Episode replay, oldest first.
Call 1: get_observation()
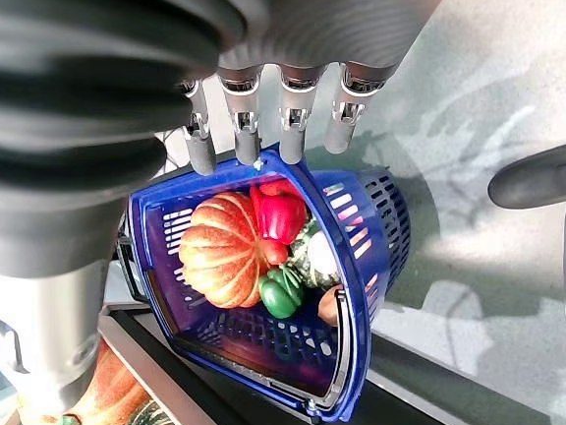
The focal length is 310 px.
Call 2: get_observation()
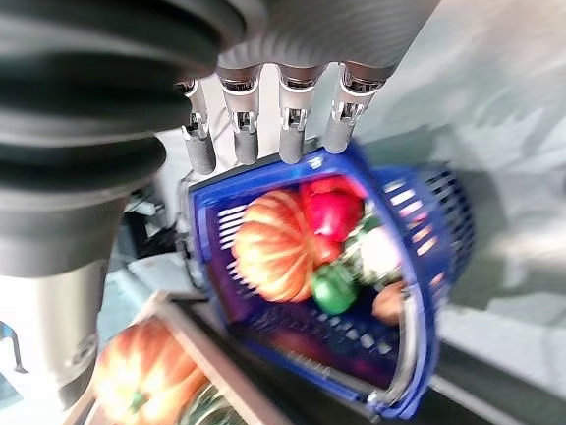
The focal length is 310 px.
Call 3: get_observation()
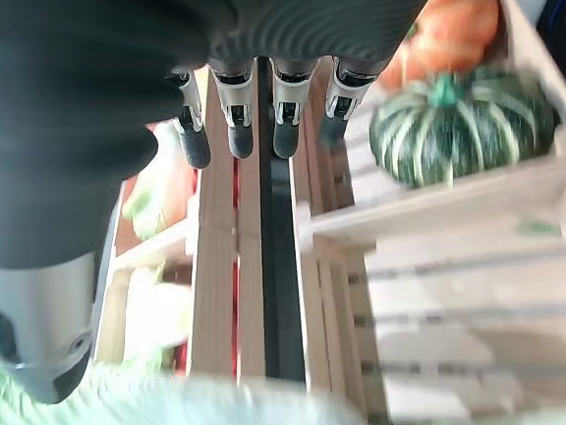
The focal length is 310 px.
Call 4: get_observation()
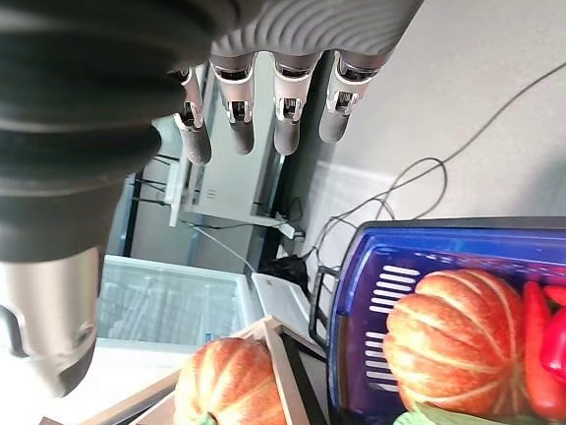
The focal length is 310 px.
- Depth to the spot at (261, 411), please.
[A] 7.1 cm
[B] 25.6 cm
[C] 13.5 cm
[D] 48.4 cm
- [D]
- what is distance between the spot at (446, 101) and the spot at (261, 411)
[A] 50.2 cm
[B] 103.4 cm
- [B]
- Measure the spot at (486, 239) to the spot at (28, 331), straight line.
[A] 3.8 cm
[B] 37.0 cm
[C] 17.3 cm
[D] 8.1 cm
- [B]
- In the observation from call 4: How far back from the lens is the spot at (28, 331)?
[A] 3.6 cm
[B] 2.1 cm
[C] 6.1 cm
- [C]
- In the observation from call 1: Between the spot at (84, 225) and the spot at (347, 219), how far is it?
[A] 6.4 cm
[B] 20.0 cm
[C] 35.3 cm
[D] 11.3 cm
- [C]
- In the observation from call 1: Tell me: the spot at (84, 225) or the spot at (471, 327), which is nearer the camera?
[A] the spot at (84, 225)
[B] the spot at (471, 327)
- [A]
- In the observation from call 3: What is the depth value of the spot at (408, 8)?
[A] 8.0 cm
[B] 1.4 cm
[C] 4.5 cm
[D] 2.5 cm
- [A]
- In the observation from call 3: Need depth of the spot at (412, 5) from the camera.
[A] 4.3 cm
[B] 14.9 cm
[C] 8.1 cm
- [C]
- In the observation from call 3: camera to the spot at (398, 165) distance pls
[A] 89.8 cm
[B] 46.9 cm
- [B]
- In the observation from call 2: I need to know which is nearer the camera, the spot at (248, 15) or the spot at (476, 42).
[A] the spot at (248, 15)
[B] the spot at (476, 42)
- [A]
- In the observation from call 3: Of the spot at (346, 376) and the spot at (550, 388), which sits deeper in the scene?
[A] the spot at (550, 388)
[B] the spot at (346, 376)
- [B]
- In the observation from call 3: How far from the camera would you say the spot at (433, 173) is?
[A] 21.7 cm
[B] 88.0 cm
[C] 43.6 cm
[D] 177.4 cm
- [C]
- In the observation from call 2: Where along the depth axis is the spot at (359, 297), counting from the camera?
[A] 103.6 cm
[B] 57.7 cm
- [B]
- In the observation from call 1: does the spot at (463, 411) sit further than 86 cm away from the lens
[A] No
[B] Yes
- [A]
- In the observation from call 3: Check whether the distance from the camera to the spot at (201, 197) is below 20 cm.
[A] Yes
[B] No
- [B]
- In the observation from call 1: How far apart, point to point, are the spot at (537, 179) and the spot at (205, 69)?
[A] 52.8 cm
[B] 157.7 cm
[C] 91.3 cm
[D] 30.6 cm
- [A]
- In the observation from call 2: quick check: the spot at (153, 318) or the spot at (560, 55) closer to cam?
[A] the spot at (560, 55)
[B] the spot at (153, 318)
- [A]
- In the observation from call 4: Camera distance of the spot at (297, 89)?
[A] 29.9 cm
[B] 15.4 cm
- [B]
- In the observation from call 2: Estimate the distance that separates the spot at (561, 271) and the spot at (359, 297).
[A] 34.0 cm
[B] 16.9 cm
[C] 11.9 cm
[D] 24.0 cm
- [A]
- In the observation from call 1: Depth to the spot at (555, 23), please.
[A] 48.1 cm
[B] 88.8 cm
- [A]
